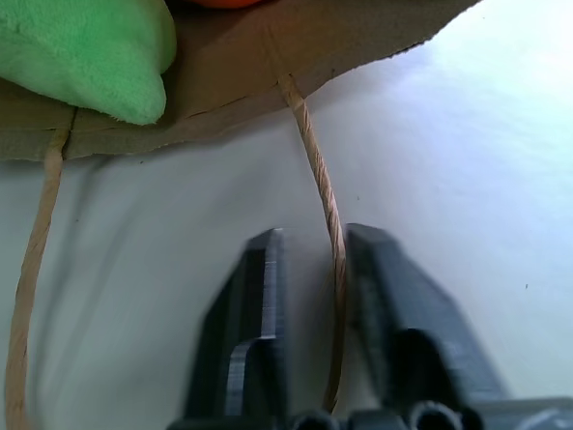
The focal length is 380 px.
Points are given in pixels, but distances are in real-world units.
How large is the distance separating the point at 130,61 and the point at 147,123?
1.8 cm

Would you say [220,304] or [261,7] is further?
[261,7]

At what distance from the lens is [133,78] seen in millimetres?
112

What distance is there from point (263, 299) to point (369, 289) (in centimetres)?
2.2

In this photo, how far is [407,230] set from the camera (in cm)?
11.5

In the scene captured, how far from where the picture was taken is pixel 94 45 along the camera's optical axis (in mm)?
105

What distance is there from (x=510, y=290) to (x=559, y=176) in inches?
1.72

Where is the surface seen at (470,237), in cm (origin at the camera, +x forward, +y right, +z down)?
(11.4, 5.4, 0.7)

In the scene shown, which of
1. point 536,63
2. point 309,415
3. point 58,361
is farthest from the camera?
point 536,63

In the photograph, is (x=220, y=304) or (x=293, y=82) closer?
(x=220, y=304)

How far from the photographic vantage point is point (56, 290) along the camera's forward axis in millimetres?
113

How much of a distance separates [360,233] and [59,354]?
87mm

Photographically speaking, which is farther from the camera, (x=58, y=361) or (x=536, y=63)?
(x=536, y=63)

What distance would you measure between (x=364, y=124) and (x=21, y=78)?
0.108 m

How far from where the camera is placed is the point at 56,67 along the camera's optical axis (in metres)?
0.105

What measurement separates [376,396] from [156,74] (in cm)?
10.8

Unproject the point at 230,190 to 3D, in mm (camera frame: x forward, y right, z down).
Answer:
(127, -19, -8)

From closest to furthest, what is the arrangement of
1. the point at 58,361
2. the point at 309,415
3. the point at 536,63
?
the point at 309,415, the point at 58,361, the point at 536,63

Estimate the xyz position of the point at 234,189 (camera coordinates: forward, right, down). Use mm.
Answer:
(127, -17, -8)

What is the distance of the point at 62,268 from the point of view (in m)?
0.117

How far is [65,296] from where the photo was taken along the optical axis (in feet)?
0.368

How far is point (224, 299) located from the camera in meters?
0.077

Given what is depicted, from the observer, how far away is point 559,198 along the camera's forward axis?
117 mm
